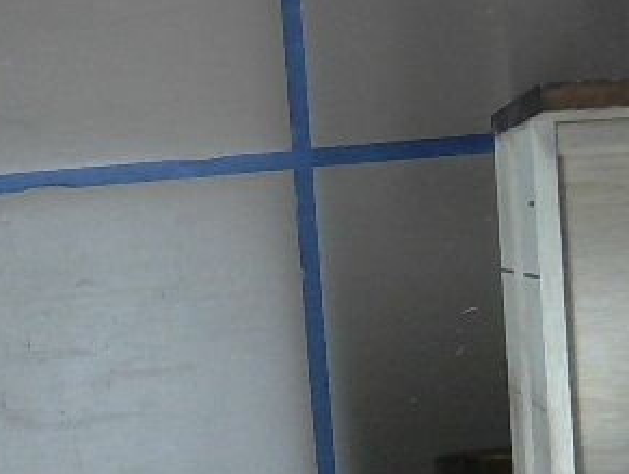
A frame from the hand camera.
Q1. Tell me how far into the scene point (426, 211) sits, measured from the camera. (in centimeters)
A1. I'd say 52.5 centimeters.

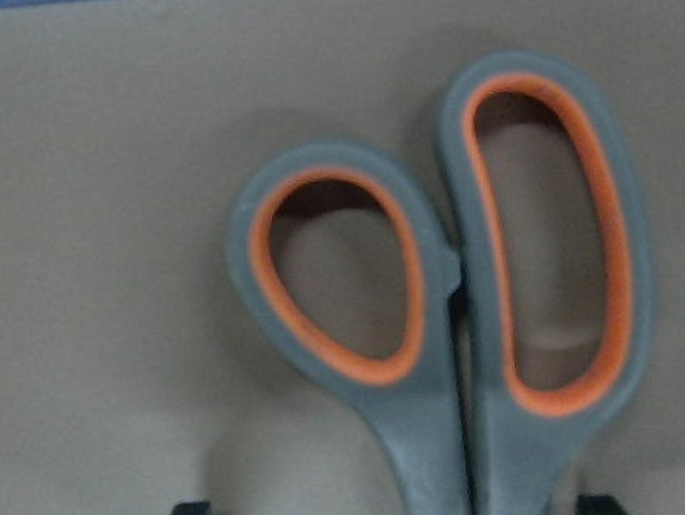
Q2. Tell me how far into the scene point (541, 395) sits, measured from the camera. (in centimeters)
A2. I'd say 13.9 centimeters.

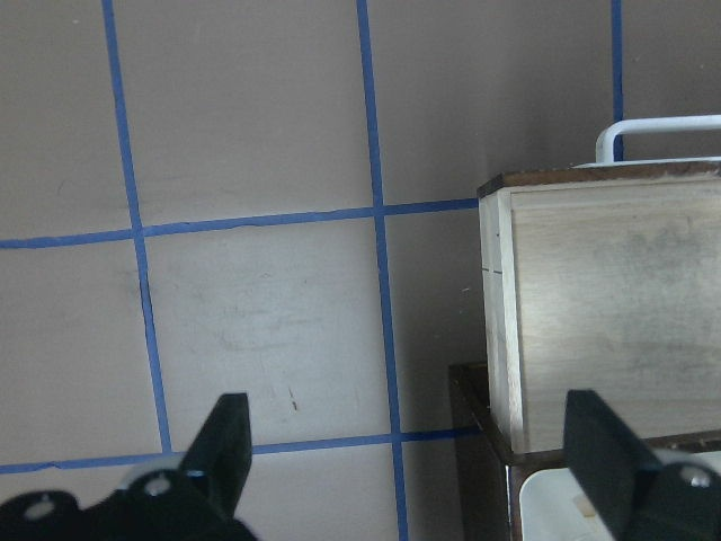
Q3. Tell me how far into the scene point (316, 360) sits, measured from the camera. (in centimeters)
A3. I'd say 52.8 centimeters.

